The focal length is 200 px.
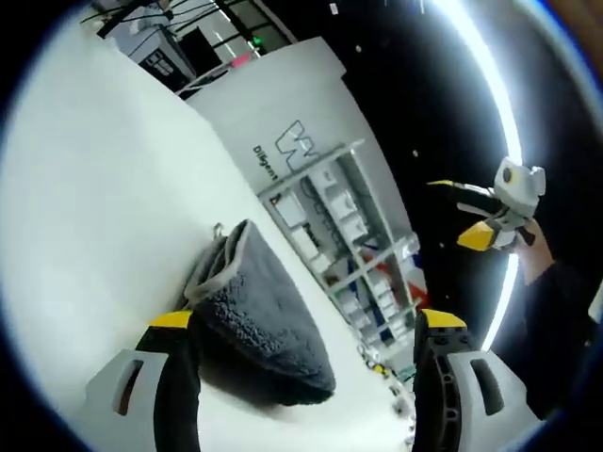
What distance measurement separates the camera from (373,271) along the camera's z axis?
10.553 feet

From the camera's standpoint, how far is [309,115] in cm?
259.0

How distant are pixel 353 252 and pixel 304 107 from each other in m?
2.152

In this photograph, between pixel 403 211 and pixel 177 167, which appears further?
pixel 403 211

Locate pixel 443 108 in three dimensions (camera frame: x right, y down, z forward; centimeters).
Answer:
(155.1, -130.8, 154.7)

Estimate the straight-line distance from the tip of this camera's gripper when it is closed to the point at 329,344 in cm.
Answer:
47.7

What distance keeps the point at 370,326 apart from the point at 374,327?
12.3 centimetres

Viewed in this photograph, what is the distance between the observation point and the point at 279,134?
258.9 cm

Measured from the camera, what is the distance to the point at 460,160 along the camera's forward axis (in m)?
1.772

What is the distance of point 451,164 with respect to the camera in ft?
6.331

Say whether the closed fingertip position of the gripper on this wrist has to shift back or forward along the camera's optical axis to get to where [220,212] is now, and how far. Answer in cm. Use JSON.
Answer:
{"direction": "forward", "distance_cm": 23.2}

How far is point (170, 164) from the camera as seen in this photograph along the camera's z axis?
241 millimetres

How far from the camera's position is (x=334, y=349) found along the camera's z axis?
50.3 centimetres

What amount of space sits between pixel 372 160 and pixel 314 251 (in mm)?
1734

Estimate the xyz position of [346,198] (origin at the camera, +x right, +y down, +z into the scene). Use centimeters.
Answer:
(49.3, -32.5, 233.1)

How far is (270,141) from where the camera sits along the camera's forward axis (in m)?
2.601

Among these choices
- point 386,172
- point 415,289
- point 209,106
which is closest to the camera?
point 209,106

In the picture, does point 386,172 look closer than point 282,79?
No

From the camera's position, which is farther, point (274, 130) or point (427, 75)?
point (274, 130)

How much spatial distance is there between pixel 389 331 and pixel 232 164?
4648 millimetres

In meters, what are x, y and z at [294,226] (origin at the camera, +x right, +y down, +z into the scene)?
(-0.141, 0.012, 2.730)

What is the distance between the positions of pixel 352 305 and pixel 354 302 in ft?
0.185

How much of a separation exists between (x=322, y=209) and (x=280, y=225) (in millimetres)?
906

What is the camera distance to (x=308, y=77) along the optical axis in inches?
90.87

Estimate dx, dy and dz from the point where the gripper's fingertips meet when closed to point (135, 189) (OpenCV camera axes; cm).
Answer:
(-16.1, -8.5, 1.5)

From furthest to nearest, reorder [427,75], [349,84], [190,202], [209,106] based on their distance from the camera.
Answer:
[349,84]
[209,106]
[427,75]
[190,202]

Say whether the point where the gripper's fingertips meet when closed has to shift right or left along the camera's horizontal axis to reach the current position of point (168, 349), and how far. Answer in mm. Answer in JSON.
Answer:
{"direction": "left", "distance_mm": 60}
